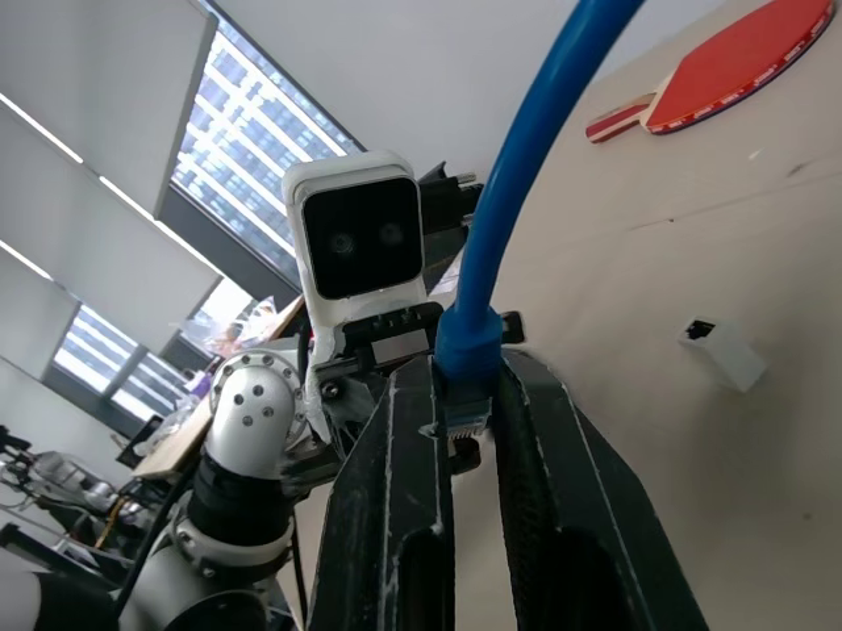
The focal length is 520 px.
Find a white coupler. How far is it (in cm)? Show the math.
Position in the image: (724, 355)
Endpoints: (692, 319), (756, 380)
Span in pixels = sqrt((756 - 692)^2 + (380 - 319)^2) = 88 px
Physical span ≈ 3.7 cm
Distance from the camera = focal length * physical span / span in pixels = 520 * 3.7 / 88 = 21.9 cm
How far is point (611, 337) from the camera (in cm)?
32.5
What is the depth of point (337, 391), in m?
0.189
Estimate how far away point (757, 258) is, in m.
0.272
